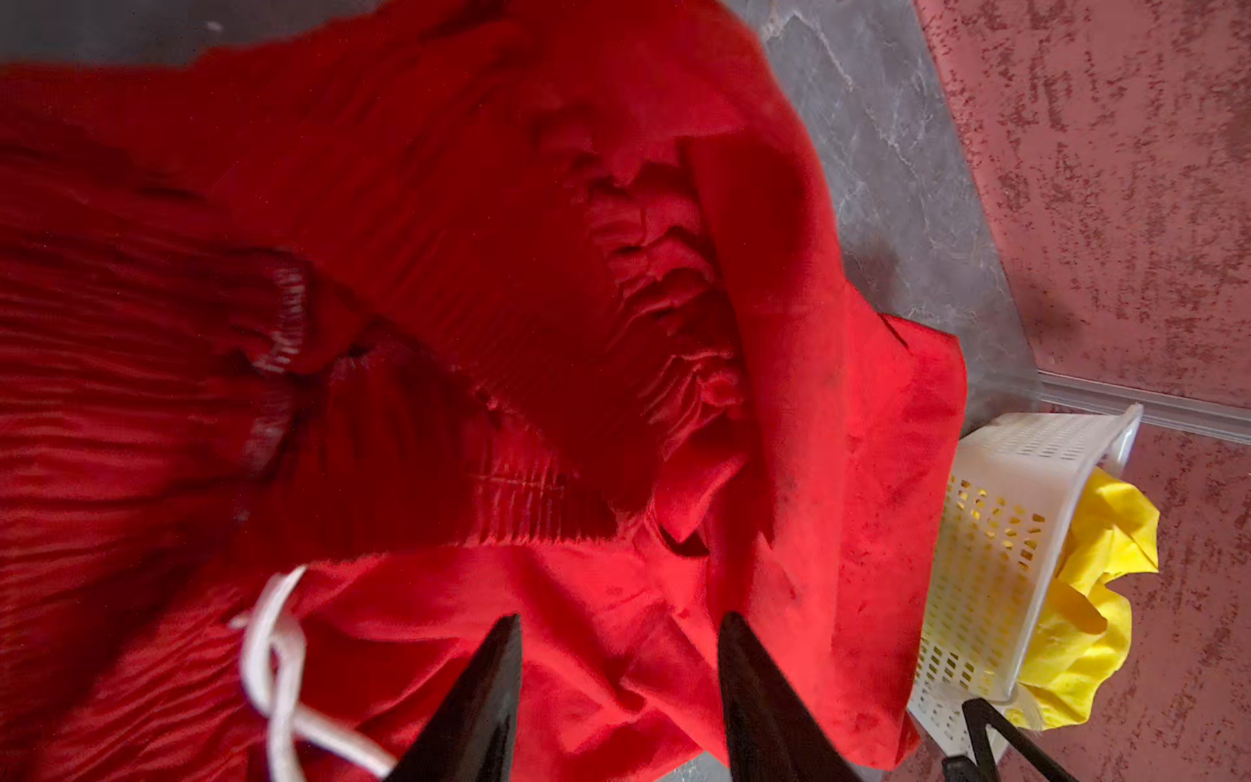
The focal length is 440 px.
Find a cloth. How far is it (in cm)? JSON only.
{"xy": [1079, 644], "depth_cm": 34.2}
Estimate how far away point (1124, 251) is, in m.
0.375
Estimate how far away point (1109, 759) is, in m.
0.544
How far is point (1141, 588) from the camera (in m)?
0.567
